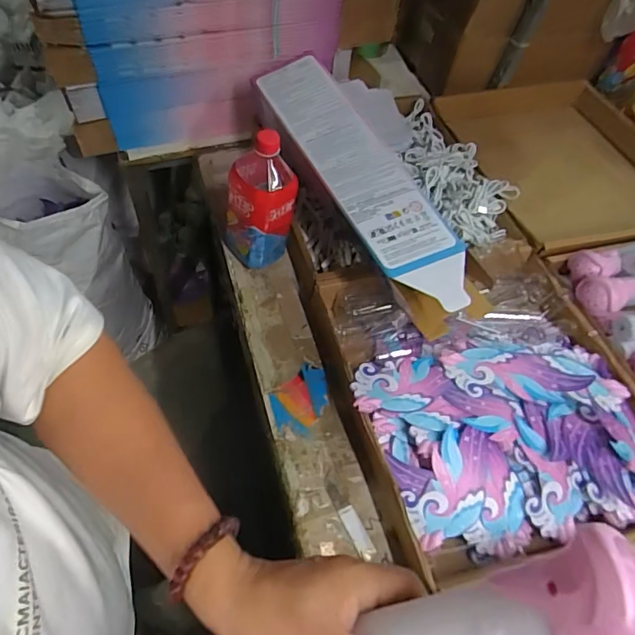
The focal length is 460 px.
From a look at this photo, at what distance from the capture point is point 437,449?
0.568 meters

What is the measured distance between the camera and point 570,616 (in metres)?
0.217

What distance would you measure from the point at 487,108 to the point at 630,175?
0.286m

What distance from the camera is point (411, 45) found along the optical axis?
110.0cm

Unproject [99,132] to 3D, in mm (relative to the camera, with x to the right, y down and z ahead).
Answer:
(-398, -336, 761)

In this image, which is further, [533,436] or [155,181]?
[155,181]

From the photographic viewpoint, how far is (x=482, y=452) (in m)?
0.576

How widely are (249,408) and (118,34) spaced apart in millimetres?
1059

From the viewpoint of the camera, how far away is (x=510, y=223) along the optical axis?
80.0 cm

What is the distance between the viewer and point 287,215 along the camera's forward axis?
0.673m

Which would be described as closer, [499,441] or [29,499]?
[29,499]

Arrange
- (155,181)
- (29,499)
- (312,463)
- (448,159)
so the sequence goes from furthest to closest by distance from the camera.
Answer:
(155,181), (448,159), (312,463), (29,499)

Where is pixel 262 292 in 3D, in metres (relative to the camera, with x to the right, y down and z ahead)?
(-0.090, -0.039, 0.698)

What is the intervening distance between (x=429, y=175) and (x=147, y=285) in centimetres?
90.5

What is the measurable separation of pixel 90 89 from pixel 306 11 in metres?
0.384

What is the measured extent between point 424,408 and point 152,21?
0.664 metres

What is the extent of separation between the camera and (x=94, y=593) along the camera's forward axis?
1.031 feet

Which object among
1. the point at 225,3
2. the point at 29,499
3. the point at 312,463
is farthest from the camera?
the point at 225,3

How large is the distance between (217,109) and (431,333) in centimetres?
55.3

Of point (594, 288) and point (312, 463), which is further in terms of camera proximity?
point (594, 288)

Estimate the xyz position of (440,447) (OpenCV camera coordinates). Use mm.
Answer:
(130, 144, 570)

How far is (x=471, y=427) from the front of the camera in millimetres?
587

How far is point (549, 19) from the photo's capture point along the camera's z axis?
3.143 ft
